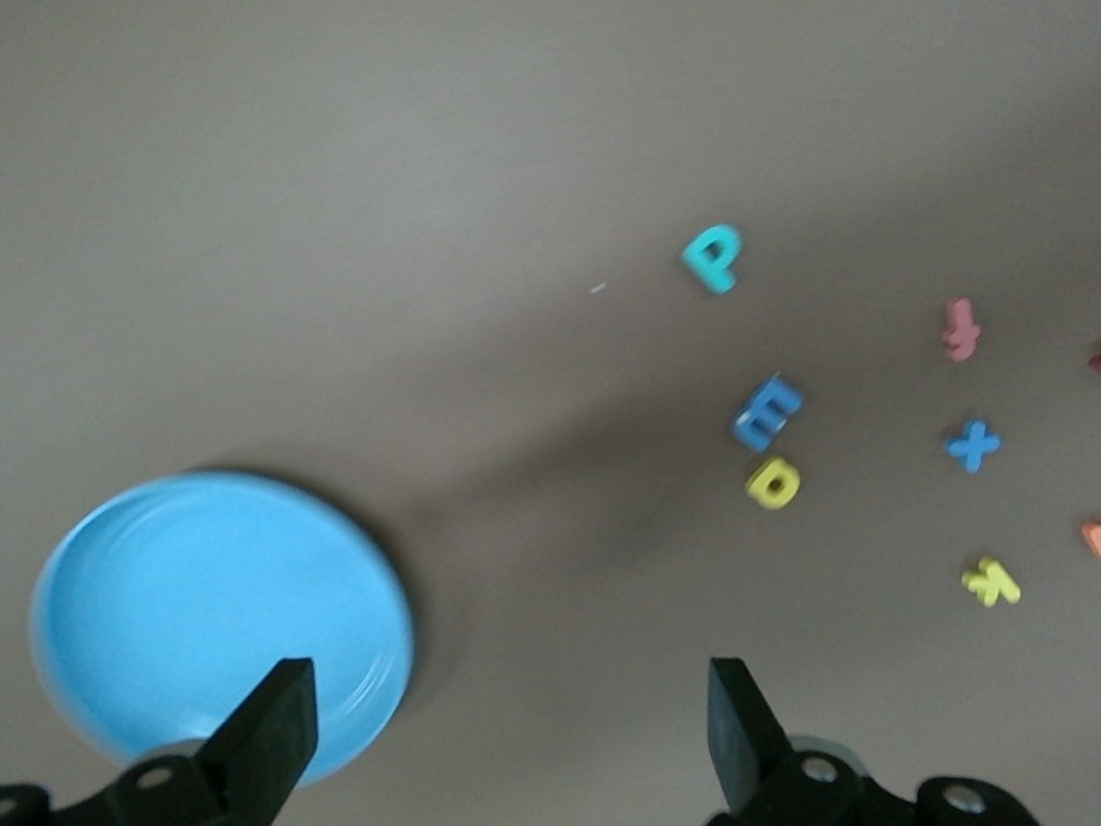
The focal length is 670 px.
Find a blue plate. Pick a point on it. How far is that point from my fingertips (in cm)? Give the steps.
Where the fingertips would meet: at (513, 672), depth ≈ 16.4 cm
Blue plate: at (203, 577), depth ≈ 37.0 cm
Ahead = object depth - fingertip depth = 37.0 - 16.4 = 20.6 cm
Right of the fingertips ≈ -18.6 cm
Down from the fingertips ≈ 2.5 cm
Total distance = √(ahead² + right² + down²) = √(20.6² + (-18.6)² + 2.5²) = 27.9 cm
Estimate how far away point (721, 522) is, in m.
0.388
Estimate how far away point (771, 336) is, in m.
0.362
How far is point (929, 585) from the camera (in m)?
0.409
